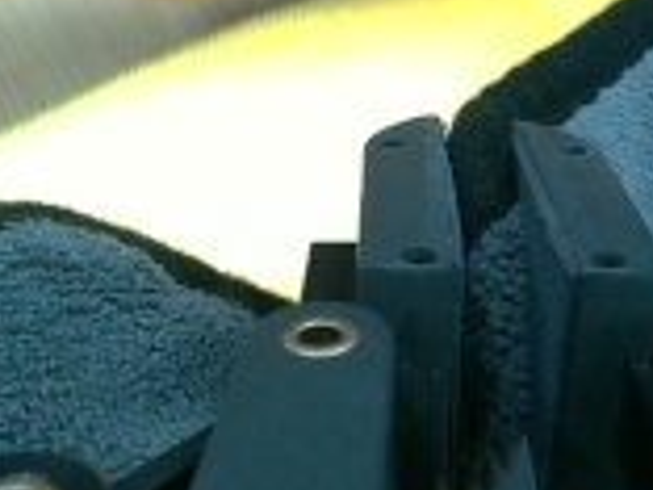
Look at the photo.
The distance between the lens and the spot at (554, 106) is 15cm.
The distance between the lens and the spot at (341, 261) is 9cm.
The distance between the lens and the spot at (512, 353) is 10cm.
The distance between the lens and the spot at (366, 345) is 7cm.
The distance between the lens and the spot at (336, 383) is 7cm.
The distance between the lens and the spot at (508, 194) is 12cm.
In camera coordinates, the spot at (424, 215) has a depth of 9cm.
